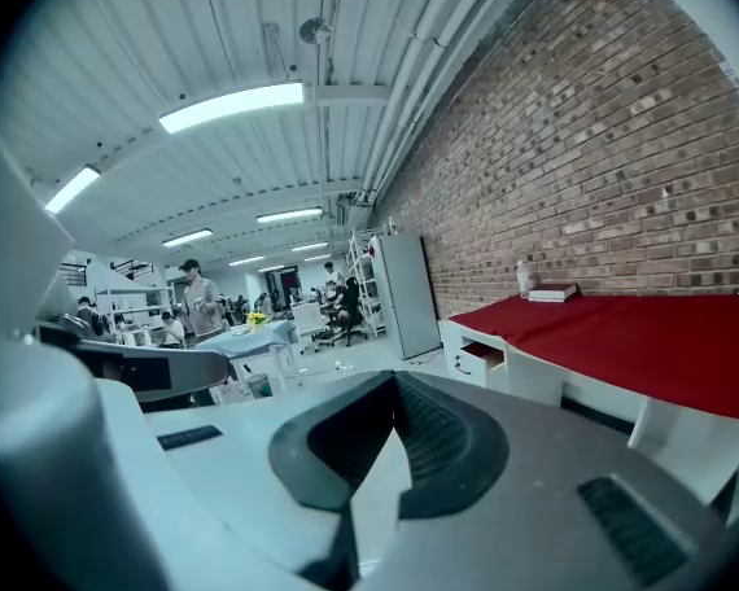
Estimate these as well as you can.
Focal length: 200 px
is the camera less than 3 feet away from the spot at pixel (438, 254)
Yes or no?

no

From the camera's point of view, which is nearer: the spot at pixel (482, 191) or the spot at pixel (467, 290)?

the spot at pixel (482, 191)

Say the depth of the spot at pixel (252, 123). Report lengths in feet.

4.9 feet

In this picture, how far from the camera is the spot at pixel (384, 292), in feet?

7.8 feet

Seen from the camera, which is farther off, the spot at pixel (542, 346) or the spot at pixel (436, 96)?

the spot at pixel (436, 96)

